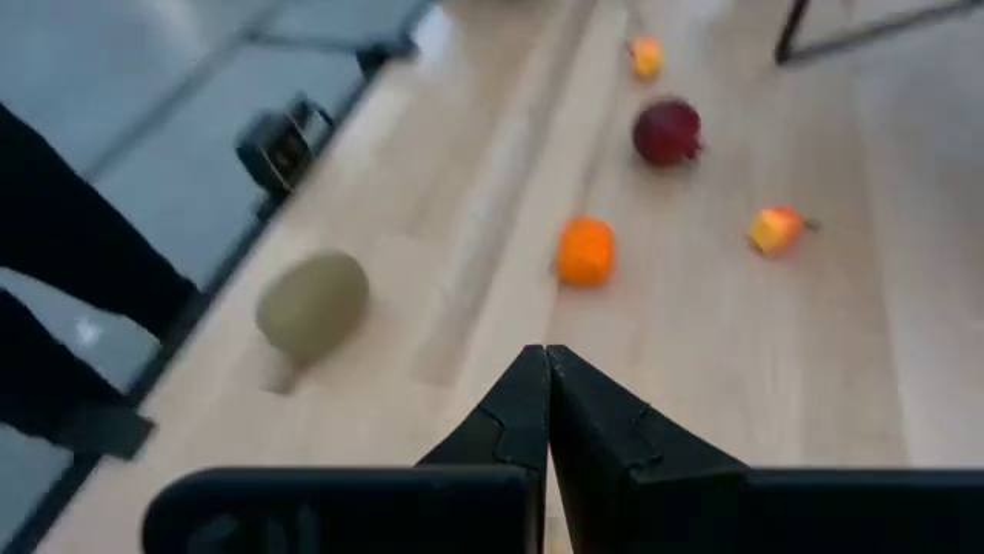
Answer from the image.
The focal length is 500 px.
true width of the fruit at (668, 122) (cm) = 4.5
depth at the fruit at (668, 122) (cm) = 35.2
